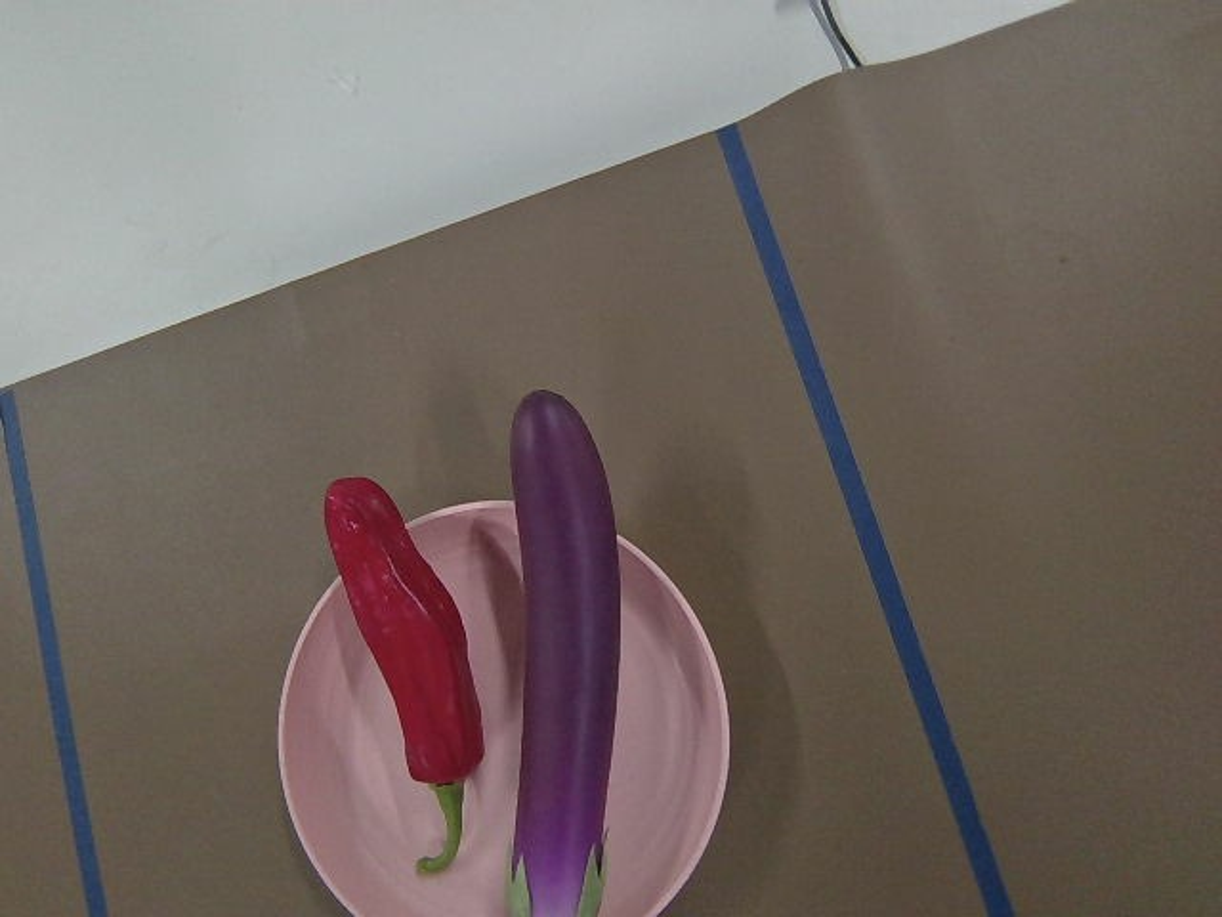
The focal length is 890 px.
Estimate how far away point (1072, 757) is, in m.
0.370
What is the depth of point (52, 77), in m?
0.621
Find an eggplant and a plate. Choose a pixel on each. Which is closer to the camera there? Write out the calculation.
Eggplant: at (562, 495), depth ≈ 34.8 cm
Plate: at (367, 820), depth ≈ 40.7 cm
Compare the depths: 34.8 < 40.7
Closer to the camera: eggplant
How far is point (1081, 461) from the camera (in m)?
0.385
